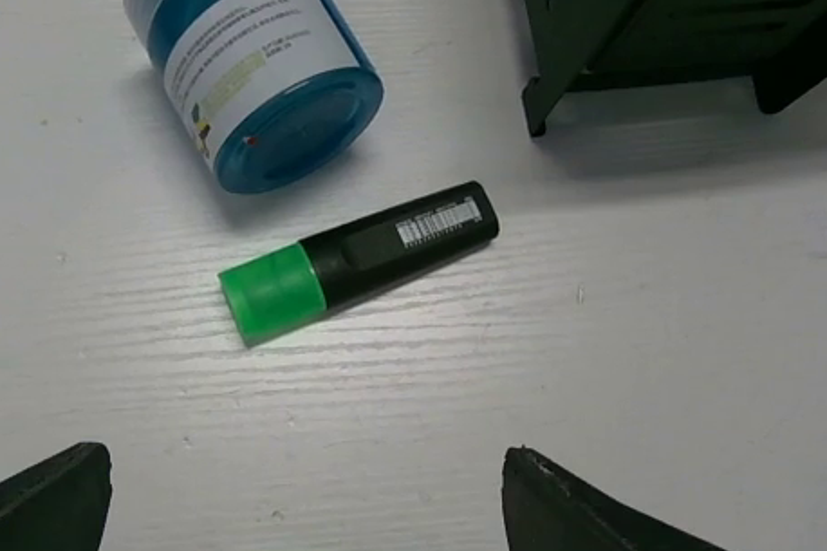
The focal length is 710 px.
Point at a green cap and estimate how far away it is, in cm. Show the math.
Position in the image: (275, 295)
Opposite edges: (231, 311), (317, 277)
Apparent span = sqrt((317 - 231)^2 + (311 - 277)^2) = 92 px
True span: about 3.2 cm
Depth = focal length * true span / apparent span = 710 * 3.2 / 92 = 24.7 cm
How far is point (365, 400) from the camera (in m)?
0.262
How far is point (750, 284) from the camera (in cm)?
27.8
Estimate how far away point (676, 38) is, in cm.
24.5
